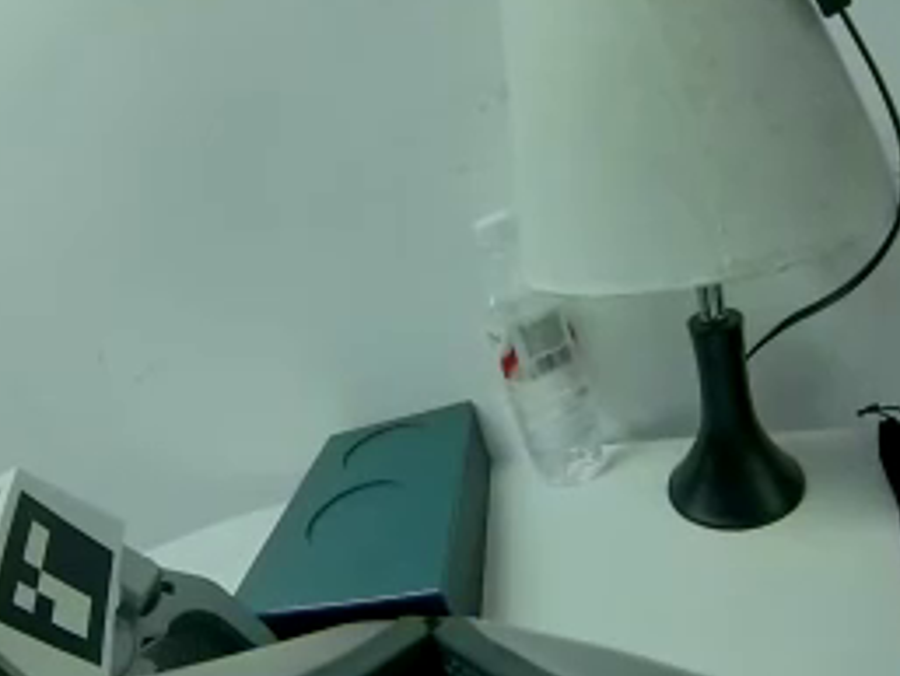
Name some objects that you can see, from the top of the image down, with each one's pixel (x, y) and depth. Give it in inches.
1. clear plastic bottle: [537, 355], 15.2 in
2. black cylindrical object: [733, 474], 13.0 in
3. dark teal box: [390, 520], 14.0 in

